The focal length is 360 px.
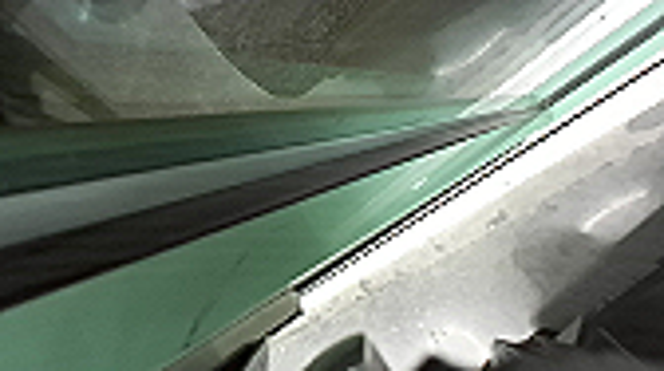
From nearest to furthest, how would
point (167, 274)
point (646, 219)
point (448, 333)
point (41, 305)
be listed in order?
point (41, 305), point (167, 274), point (646, 219), point (448, 333)

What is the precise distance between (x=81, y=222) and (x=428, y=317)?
3.845 feet

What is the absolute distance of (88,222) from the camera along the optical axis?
4.08 inches

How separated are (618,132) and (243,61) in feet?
2.964

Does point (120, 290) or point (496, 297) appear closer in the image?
point (120, 290)

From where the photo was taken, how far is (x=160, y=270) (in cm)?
12.9

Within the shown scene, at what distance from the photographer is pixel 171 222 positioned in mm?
122

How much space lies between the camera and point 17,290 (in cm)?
8.2

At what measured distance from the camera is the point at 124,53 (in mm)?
107

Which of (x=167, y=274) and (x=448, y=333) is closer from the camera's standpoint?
(x=167, y=274)

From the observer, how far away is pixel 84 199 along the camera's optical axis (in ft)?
0.354

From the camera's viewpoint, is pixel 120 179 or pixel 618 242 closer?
pixel 120 179

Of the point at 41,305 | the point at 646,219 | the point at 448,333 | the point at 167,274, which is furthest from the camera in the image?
the point at 448,333

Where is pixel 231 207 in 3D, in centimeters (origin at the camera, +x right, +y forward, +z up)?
(-4.0, 14.3, -0.9)

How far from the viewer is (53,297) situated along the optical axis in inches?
3.83

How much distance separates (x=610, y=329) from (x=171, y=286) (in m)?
0.825

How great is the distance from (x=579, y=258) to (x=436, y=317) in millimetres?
441

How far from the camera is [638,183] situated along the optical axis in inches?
30.00

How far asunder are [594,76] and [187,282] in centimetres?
74.3

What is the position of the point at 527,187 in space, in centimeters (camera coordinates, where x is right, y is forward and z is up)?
(48.8, 88.8, -0.5)

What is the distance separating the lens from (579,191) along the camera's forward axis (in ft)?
2.708

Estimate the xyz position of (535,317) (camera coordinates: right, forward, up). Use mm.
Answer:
(534, 932, -346)

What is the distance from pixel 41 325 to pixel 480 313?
109.9 cm
